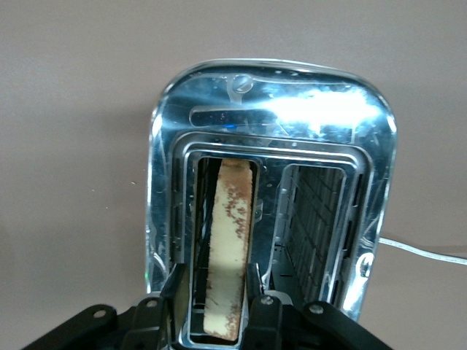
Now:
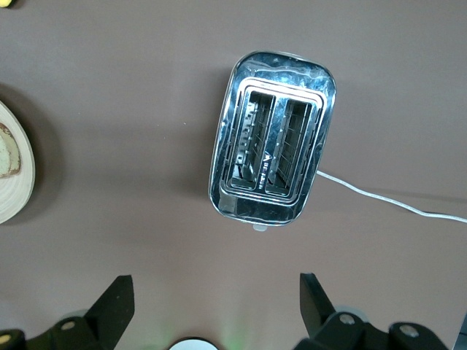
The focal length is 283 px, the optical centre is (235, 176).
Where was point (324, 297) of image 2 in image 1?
on the gripper
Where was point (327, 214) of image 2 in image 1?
[377, 292]
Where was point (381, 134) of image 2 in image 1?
[458, 163]
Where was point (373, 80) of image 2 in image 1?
[439, 75]
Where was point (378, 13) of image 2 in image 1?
out of view
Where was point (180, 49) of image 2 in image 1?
[108, 70]
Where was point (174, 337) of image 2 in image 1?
out of view
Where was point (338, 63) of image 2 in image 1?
[375, 55]
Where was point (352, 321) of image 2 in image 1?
on the gripper
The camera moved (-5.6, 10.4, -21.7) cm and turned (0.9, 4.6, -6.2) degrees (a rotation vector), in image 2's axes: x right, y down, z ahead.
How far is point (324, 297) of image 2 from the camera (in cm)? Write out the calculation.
Match in image 1: it moves with the camera, so can't triangulate
Depth: about 12.0 cm
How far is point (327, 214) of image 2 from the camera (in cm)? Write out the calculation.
Match in image 1: (377, 292)
Lens distortion: small
Without the rotation = (377, 292) rotated by (-0.9, -4.6, 6.2) degrees = (337, 306)
Disparity in y = 306 - 214 = 92 px
Pixels from centre = 306 - 176 = 130 px
Depth = (focal length * move down - pixels from centre * move ahead) / disparity = (283 * 10.4 - 130 * (-21.7)) / 92 = (2943.2 - (-2821)) / 92 = 5764.2 / 92 = 62.7 cm
